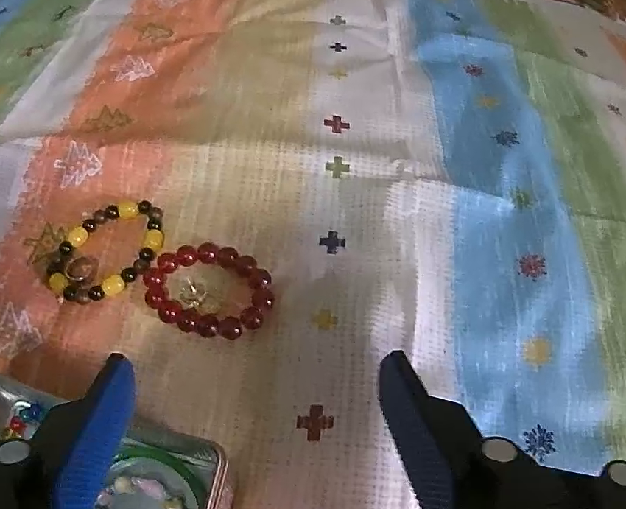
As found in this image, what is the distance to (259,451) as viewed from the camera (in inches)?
8.42

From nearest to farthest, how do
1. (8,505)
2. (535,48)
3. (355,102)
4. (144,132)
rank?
(8,505) → (144,132) → (355,102) → (535,48)

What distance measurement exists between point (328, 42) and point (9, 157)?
306 mm

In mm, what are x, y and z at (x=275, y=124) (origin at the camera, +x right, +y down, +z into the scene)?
(-27, -98, 334)

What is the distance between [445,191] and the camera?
11.84 inches

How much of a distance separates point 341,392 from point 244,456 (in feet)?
0.196

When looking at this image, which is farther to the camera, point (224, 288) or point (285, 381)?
point (224, 288)

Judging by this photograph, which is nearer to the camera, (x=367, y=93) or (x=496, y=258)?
(x=496, y=258)

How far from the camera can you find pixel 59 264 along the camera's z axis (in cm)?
26.1

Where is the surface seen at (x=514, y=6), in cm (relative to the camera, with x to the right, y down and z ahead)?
(28.7, -33.7, 51.3)

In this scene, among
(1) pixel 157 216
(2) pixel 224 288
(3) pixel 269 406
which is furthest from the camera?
(1) pixel 157 216

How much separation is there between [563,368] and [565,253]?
87 mm

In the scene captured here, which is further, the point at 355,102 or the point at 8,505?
the point at 355,102

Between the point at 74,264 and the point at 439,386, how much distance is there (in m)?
0.234

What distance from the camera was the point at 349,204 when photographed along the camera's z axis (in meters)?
0.297

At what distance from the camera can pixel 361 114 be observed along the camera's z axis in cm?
34.9

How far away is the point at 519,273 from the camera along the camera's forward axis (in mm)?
281

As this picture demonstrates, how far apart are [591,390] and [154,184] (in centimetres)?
32.6

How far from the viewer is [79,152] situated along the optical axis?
29.9 centimetres

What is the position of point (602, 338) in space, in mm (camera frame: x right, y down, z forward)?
(201, 57, 262)

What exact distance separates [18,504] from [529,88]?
1.599ft

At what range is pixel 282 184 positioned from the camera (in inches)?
11.91

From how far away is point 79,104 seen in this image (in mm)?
343
